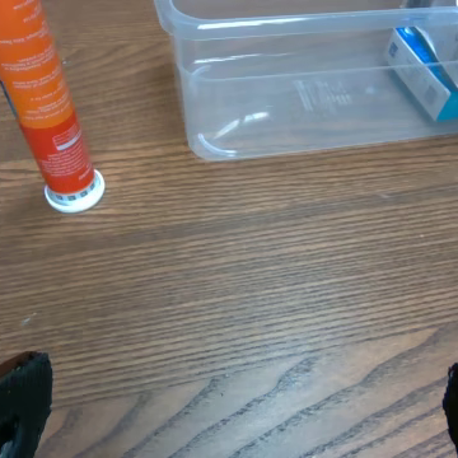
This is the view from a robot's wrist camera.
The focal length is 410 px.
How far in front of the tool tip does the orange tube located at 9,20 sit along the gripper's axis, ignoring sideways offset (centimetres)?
10.3 cm
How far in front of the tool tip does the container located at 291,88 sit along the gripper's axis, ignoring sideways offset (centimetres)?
17.1 cm
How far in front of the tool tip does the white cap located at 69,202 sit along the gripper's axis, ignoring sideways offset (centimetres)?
14.9 cm
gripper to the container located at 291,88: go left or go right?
right
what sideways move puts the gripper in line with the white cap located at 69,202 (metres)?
left by 0.102 m
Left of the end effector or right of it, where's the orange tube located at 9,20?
left
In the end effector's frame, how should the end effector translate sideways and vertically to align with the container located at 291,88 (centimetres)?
right by 2.6 cm; up by 4.2 cm
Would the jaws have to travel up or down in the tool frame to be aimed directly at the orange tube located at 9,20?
up
